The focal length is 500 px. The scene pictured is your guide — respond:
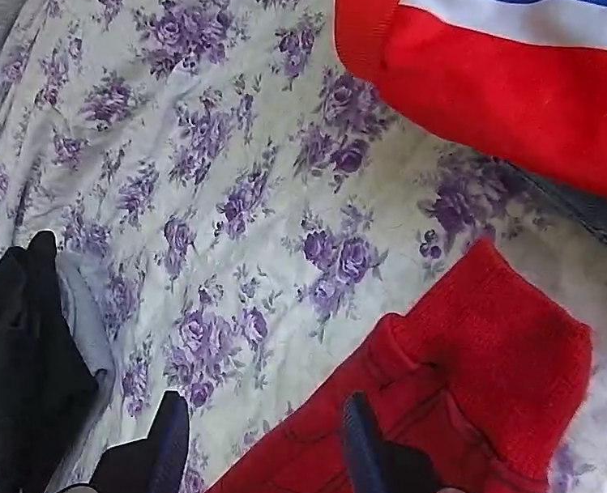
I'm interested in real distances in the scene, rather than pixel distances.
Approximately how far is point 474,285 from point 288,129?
0.16 m

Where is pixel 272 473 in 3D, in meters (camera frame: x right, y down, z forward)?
(-0.012, 0.095, 0.195)

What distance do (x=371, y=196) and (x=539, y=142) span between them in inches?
3.83

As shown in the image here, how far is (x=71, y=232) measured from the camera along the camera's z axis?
18.82 inches

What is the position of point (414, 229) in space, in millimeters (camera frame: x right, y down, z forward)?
(45, -7, 198)

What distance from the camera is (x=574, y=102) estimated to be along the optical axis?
0.12 m

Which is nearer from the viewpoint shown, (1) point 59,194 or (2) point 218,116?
(2) point 218,116

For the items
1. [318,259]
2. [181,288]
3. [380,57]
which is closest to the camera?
[380,57]

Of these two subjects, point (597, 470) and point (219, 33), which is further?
point (219, 33)

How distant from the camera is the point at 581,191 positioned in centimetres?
12.8

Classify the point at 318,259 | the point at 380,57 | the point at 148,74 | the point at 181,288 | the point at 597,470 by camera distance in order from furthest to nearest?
the point at 148,74, the point at 181,288, the point at 318,259, the point at 380,57, the point at 597,470

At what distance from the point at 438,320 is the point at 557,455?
0.06 m

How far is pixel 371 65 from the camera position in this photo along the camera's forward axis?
0.18 metres

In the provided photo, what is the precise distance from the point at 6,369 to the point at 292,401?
10.80 inches

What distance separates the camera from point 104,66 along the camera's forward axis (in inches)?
15.21

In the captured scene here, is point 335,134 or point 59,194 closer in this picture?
point 335,134

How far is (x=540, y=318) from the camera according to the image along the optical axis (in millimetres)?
134

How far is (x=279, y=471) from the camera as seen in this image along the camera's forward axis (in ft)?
0.64

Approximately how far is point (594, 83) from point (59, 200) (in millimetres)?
486

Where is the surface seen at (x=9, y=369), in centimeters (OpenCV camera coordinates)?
(-23.9, 9.8, 34.7)

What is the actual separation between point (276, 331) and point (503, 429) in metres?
0.13

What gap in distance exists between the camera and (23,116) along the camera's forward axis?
45.0cm

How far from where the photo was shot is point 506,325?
0.459 feet
